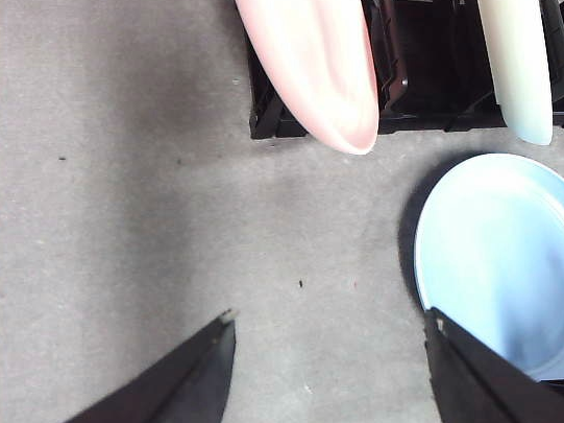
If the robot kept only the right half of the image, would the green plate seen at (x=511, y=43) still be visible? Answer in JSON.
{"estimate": "yes"}
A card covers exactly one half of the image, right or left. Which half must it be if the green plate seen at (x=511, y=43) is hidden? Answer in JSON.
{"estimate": "right"}
